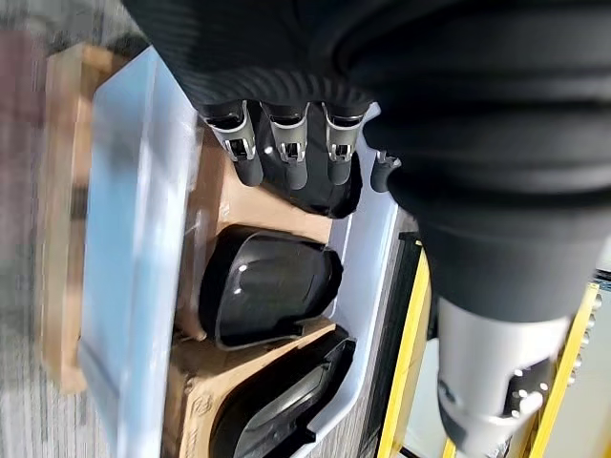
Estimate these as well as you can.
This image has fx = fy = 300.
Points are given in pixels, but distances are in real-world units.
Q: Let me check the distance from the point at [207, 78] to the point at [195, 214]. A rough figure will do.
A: Approx. 11 in
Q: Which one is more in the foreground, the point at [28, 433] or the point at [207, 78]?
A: The point at [207, 78]
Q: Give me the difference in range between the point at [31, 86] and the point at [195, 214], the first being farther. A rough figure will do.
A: Approx. 5 in
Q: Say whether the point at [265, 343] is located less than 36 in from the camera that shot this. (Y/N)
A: Y
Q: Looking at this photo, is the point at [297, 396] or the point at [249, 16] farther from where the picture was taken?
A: The point at [297, 396]
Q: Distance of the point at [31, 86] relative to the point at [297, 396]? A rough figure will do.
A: Approx. 24 in
